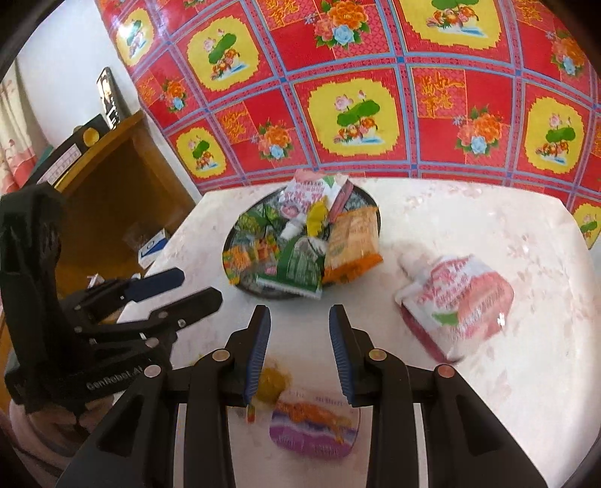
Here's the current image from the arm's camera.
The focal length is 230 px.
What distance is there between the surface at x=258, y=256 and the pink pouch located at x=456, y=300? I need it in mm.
177

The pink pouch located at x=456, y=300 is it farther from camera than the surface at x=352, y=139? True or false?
False.

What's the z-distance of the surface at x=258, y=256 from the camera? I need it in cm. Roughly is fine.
22

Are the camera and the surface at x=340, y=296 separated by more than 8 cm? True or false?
True.

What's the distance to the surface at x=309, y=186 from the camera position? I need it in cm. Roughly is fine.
25

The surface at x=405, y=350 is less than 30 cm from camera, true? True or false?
True.

